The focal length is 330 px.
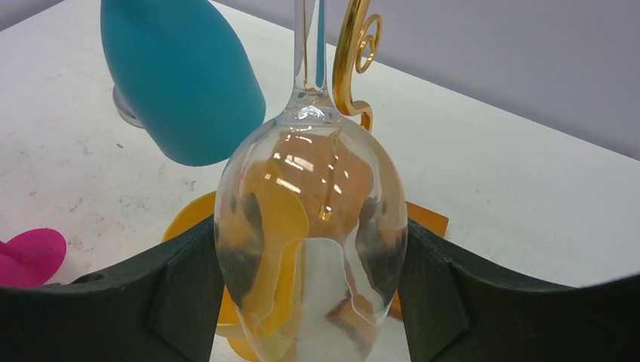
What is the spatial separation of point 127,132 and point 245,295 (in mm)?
436

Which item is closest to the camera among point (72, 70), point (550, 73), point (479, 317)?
point (479, 317)

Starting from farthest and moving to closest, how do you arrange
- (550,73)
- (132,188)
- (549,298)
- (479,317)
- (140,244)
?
(550,73), (132,188), (140,244), (479,317), (549,298)

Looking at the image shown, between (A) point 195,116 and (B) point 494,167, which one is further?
(B) point 494,167

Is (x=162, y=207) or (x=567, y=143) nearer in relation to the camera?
(x=162, y=207)

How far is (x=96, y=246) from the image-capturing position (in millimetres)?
352

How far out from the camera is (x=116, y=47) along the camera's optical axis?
160 mm

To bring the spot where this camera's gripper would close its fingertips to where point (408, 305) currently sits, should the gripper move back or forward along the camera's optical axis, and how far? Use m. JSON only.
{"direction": "back", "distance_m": 0.029}

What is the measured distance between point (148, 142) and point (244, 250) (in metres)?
0.408

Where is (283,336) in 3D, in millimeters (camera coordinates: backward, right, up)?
(-99, -10, -48)

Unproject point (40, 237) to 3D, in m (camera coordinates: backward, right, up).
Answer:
(-0.355, -0.304, -0.063)

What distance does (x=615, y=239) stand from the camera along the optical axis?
0.370m

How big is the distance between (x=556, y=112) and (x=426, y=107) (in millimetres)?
181

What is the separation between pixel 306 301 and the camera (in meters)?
0.093

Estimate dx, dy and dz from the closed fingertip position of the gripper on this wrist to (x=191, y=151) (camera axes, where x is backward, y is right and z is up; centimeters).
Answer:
(-5.4, -7.6, 3.6)

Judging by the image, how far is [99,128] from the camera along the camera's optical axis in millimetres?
451

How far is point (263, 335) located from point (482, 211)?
35.7cm

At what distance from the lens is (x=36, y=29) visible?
581 millimetres

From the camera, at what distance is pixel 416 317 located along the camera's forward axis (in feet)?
0.366

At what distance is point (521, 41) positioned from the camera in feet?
1.382

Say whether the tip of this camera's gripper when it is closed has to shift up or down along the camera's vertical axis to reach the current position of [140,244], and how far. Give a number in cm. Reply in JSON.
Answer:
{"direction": "down", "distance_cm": 5.2}

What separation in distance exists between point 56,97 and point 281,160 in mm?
562

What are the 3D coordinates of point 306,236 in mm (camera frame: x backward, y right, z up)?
(-87, -3, -15)

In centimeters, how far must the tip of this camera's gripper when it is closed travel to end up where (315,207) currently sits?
6.4

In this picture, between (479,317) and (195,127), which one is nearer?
(479,317)

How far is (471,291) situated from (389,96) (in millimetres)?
461

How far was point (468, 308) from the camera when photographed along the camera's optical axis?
74mm
